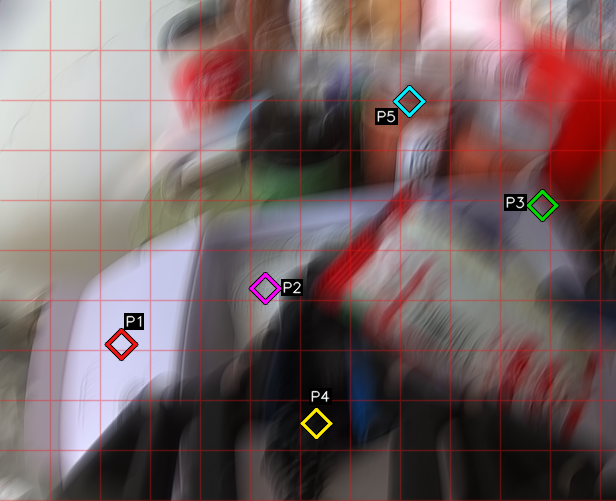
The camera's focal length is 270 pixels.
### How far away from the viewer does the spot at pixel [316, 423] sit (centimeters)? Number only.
9.6

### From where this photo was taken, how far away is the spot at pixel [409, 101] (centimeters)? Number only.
13.3

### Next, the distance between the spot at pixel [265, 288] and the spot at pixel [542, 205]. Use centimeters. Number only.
18.6

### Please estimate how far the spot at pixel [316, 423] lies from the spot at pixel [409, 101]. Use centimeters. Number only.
17.5

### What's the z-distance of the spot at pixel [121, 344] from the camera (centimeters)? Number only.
13.6

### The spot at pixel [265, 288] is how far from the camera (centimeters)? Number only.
13.7

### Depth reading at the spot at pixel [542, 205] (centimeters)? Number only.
12.6

